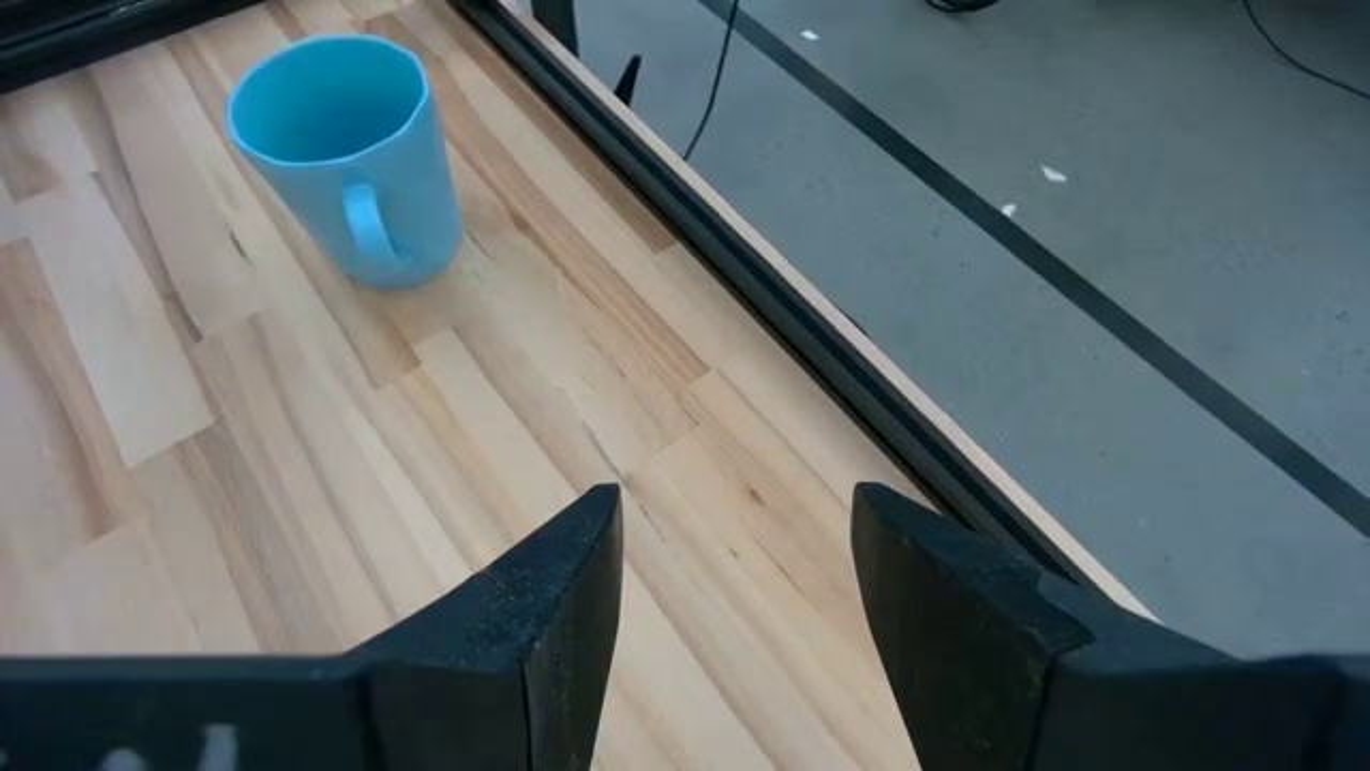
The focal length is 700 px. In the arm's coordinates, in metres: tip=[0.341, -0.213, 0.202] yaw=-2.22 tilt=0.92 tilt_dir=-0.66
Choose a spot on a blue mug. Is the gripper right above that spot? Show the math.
Blue mug: pixel (335, 129)
Spot straight below the gripper: (705, 700)
Gap right in the image: about -0.192 m
Gap up in the image: about 0.263 m
Image right, in the arm's axes = (cos(yaw), sin(yaw)) = (cos(-2.22), sin(-2.22)) = (-0.605, -0.797)
Image up, in the arm's axes = (-sin(yaw), cos(yaw)) = (0.797, -0.605)
Move = gap right * image right + gap up * image up = -0.192 * (-0.605, -0.797) + 0.263 * (0.797, -0.605) = (0.326, -0.006) m
Target = tip + move = (0.341, -0.213) + (0.326, -0.006) = (0.667, -0.219) m
Distance to move = sqrt(0.326^2 + (-0.006)^2) = 0.326 m
Lined up (within 0.02 m)? 0.326 >= 0.02, so no
